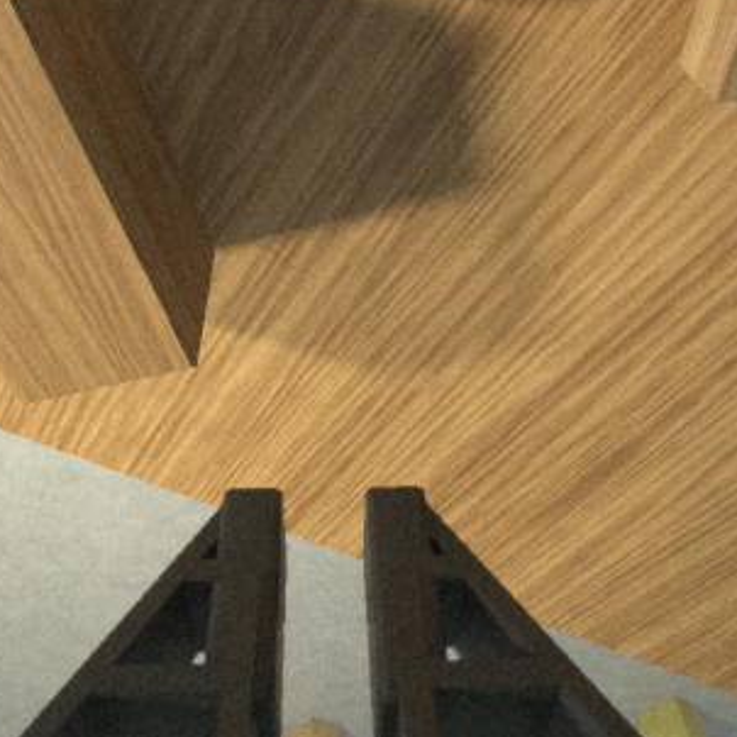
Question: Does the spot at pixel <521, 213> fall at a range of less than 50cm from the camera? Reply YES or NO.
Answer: YES

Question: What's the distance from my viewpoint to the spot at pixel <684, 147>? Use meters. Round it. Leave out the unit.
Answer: 0.28

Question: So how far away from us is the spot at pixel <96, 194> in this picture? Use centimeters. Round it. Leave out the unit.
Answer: 20

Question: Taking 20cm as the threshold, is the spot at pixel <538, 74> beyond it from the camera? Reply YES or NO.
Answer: YES

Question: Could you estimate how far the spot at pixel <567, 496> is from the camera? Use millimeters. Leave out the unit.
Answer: 403

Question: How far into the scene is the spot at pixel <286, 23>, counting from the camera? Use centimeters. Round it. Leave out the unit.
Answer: 24

